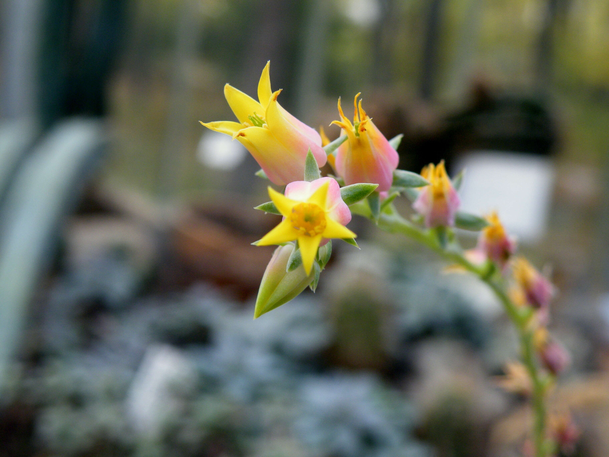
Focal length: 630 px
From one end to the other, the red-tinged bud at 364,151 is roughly 1.2 cm.
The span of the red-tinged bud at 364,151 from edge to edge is 0.7 cm.
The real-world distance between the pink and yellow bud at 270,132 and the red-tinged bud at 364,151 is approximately 1.1 cm.
